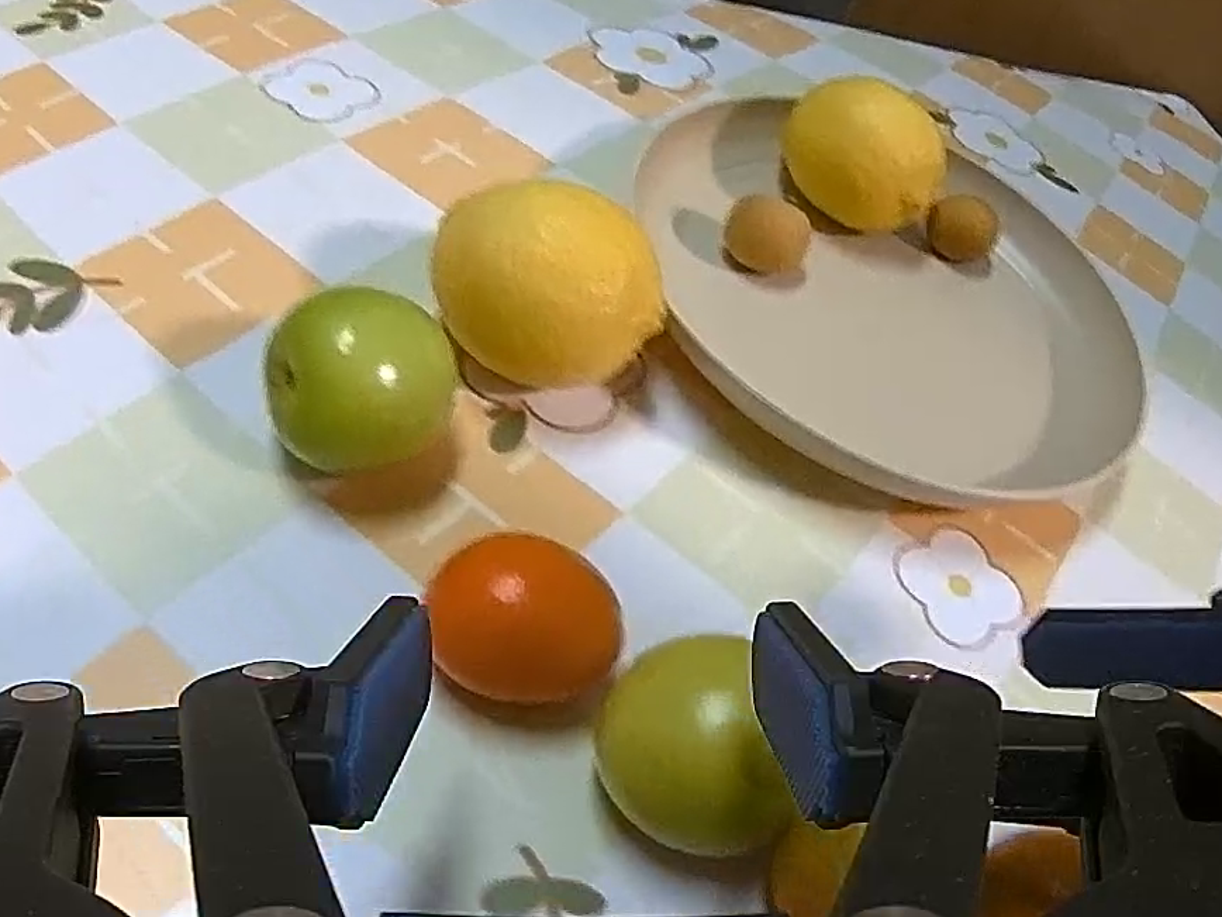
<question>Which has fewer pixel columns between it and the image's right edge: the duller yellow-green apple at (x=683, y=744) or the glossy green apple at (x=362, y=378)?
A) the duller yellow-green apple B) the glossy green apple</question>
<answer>A</answer>
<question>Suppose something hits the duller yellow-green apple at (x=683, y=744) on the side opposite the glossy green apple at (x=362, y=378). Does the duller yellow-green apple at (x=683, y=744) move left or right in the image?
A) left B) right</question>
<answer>A</answer>
